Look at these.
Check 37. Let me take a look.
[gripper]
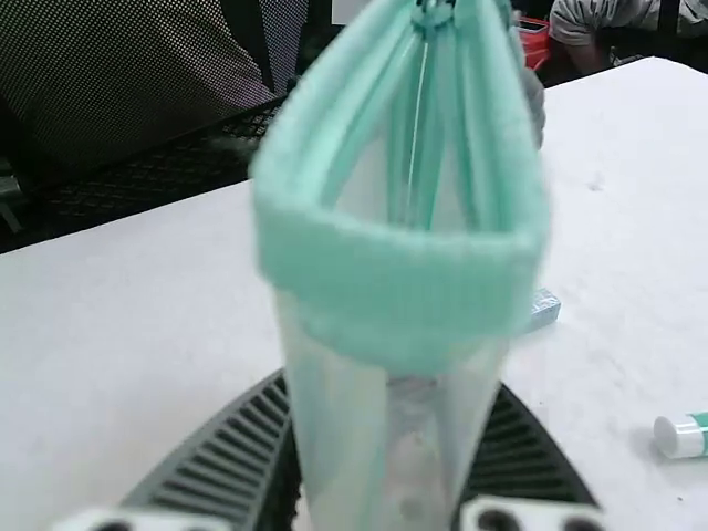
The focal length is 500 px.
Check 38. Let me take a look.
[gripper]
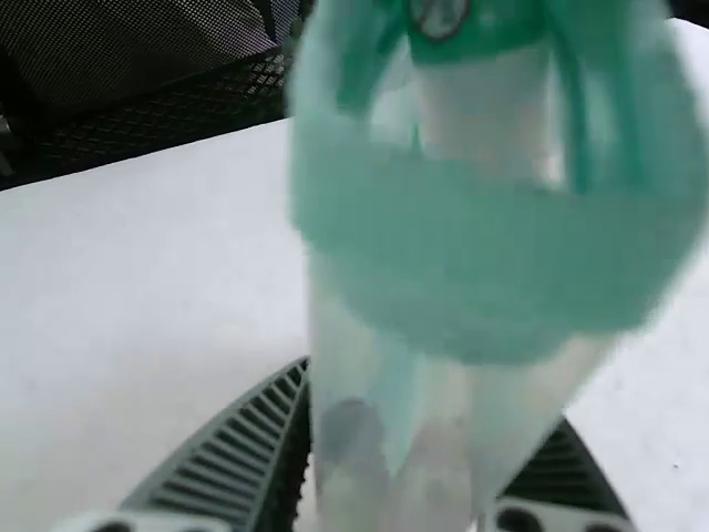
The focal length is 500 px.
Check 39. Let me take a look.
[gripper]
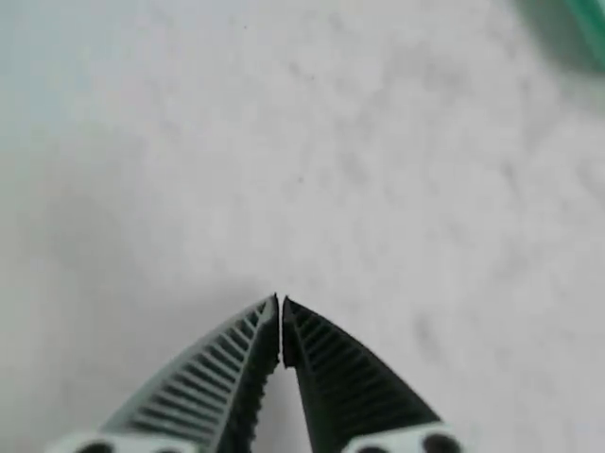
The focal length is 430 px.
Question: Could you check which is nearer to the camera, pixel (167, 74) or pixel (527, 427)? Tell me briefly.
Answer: Looks like pixel (527, 427).

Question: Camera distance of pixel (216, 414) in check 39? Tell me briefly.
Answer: About 8.3 centimetres.

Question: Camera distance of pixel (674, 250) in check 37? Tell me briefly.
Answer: Its depth is about 33.5 centimetres.

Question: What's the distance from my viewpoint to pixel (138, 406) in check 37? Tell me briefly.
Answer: The depth is 28.5 centimetres.

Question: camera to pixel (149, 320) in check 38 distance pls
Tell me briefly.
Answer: Looks like 29.5 centimetres.

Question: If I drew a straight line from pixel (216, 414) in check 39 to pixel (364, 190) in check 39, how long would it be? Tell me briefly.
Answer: Somewhere around 10.3 centimetres.

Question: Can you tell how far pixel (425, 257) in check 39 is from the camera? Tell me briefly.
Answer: Estimated at 15.6 centimetres.

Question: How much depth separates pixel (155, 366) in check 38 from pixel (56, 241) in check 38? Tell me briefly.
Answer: 7.2 centimetres behind.

